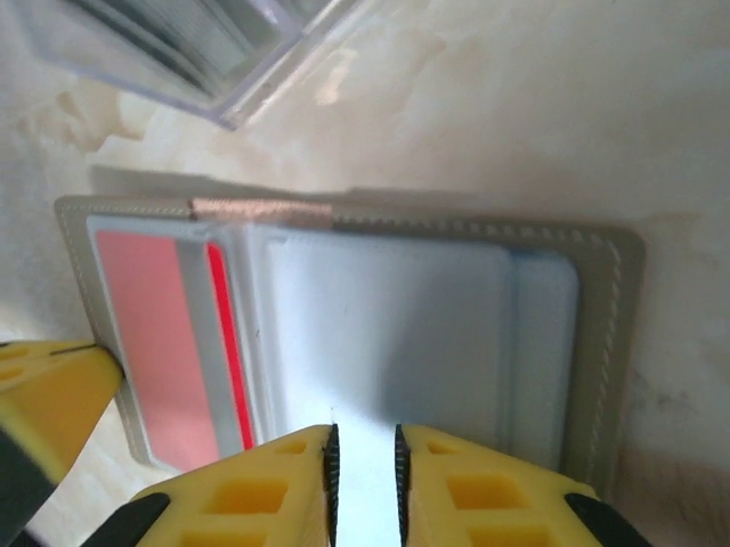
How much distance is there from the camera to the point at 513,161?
77 mm

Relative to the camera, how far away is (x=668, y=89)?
2.48 inches

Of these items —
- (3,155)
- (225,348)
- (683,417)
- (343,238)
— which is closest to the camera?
(683,417)

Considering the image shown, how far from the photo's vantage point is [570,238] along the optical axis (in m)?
0.076

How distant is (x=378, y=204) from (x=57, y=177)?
0.451 ft

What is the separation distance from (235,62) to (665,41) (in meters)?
0.085

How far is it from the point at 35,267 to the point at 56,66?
0.311 ft

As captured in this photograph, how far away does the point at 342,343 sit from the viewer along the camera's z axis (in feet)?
0.339

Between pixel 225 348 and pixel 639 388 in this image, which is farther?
pixel 225 348

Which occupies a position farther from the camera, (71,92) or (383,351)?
(71,92)

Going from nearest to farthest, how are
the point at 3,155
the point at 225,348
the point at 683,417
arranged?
the point at 683,417 → the point at 225,348 → the point at 3,155

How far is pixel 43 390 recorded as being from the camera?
13.3 cm

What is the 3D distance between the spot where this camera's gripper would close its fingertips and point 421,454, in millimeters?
20

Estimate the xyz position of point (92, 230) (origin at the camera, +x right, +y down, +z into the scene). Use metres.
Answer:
(-0.086, -0.015, 0.141)

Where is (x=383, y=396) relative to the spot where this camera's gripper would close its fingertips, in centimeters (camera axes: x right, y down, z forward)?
(0.4, -0.9, 0.8)

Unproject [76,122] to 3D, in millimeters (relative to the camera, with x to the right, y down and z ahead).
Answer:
(-95, -52, 147)

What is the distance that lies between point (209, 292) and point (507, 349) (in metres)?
0.078

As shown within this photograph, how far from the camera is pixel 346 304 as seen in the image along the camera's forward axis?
10.0cm

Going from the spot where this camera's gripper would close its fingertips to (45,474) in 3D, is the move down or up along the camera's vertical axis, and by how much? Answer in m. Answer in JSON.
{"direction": "down", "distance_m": 0.023}

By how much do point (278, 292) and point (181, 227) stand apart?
3.4 cm

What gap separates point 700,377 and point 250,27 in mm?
110

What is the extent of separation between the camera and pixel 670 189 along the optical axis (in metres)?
0.066

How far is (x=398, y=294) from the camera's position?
9.3 centimetres

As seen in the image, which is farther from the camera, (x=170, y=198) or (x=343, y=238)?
(x=170, y=198)

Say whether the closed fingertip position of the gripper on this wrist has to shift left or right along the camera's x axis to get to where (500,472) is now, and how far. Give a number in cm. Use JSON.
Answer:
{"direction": "right", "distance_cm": 2.0}

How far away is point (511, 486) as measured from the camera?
0.225 feet

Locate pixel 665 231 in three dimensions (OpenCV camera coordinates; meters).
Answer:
(0.046, -0.007, 0.068)
